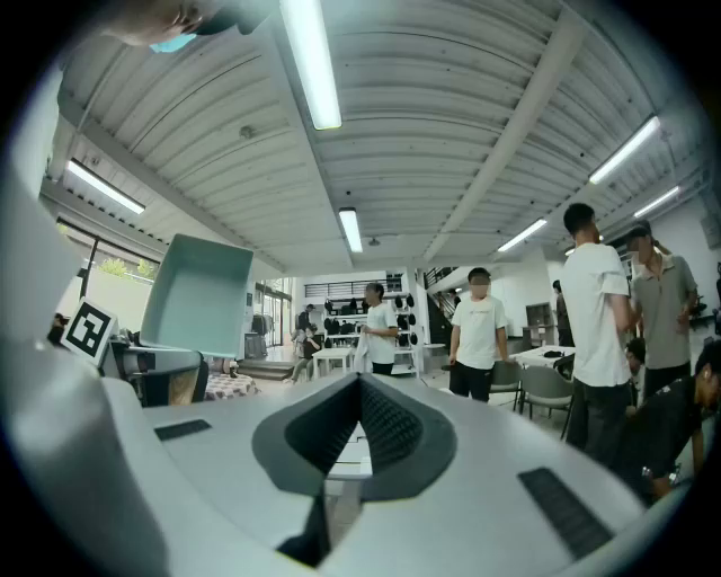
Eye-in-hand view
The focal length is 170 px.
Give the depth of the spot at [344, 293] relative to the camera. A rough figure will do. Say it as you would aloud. four hundred eighty-five centimetres
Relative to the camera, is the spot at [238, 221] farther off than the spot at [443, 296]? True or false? false
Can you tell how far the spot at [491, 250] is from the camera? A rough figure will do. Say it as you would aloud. three hundred ninety-two centimetres
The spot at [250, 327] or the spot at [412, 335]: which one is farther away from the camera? the spot at [250, 327]
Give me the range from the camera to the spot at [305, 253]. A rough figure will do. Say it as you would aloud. three hundred eighty-two centimetres
